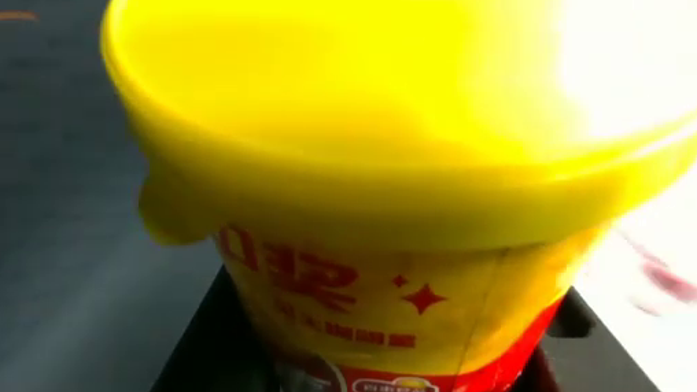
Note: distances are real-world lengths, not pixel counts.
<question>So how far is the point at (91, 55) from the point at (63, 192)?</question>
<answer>About 88 millimeters</answer>
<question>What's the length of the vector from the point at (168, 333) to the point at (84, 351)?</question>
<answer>About 53 millimeters</answer>
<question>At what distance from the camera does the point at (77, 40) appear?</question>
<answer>About 276 millimeters</answer>
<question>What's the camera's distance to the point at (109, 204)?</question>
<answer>About 310 millimeters</answer>
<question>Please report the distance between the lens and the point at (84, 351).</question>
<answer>About 274 millimeters</answer>
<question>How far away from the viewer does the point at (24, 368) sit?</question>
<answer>About 270 millimeters</answer>
